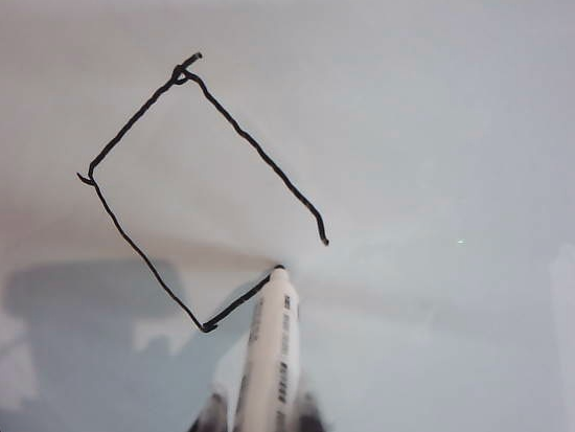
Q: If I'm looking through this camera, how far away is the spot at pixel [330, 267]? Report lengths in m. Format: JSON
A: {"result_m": 0.178}
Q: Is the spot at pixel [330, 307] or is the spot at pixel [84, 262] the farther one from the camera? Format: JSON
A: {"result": "spot at pixel [84, 262]"}
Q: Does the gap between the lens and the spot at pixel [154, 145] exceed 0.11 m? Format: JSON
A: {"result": true}
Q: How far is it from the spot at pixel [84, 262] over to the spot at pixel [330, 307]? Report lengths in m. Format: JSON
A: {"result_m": 0.130}
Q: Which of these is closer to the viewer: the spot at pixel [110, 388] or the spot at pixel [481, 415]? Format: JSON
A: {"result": "spot at pixel [481, 415]"}
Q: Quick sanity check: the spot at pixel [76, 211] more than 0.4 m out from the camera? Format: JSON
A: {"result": false}
